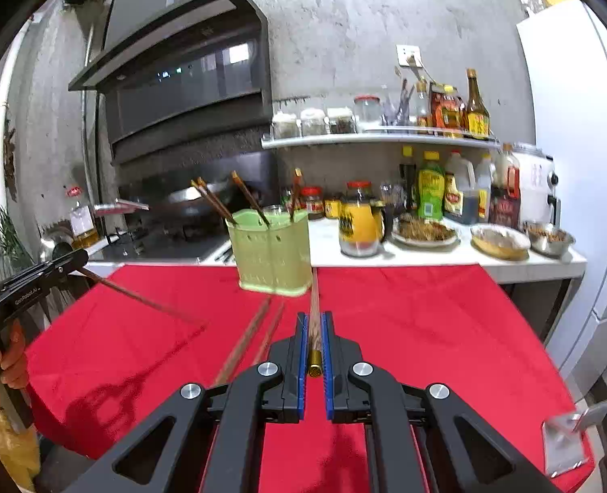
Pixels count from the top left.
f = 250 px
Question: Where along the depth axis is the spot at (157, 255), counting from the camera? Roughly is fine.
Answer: Close to 67 cm.

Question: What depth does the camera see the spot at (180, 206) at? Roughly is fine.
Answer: About 65 cm from the camera.

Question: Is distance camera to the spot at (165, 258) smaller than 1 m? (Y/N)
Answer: Y

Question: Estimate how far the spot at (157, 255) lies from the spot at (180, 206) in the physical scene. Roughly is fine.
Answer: The distance is about 17 cm.

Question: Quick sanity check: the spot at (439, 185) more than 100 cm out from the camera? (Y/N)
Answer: N

